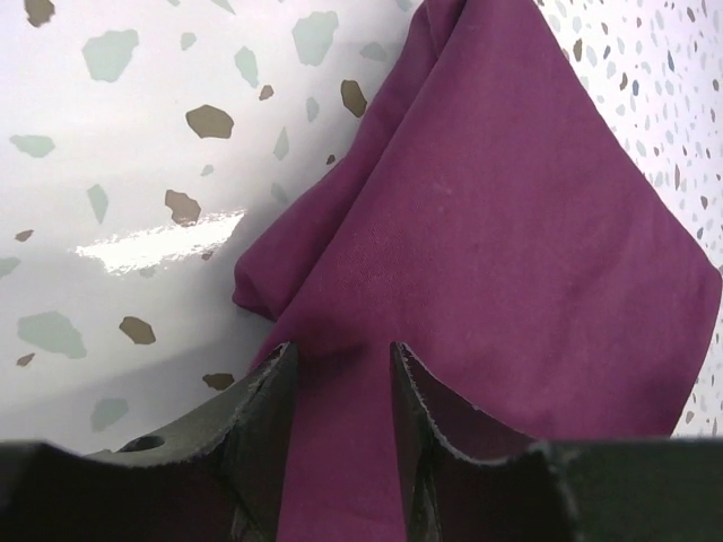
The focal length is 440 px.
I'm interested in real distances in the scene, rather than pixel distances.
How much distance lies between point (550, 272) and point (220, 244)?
15.5 cm

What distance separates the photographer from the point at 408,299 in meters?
0.163

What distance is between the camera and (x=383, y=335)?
0.528ft

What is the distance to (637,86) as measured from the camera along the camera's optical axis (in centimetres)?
40.2

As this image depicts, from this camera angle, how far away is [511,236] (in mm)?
196

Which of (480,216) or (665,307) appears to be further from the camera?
(665,307)

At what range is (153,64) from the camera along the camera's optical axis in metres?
0.170

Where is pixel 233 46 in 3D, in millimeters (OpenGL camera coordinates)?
(-59, 98, -188)

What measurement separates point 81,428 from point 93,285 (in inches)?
2.02

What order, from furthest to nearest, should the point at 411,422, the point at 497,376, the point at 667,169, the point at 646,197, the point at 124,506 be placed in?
the point at 667,169, the point at 646,197, the point at 497,376, the point at 411,422, the point at 124,506

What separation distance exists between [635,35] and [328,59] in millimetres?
343

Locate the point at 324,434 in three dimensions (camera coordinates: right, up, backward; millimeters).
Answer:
(-17, -61, -168)

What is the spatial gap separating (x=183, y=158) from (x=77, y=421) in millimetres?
105

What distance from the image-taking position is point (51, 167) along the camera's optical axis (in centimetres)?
15.1

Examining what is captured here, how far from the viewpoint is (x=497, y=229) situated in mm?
189

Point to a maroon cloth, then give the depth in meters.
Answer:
(497, 226), 0.189 meters

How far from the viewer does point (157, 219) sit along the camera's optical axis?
17.1cm

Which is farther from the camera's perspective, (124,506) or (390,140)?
(390,140)
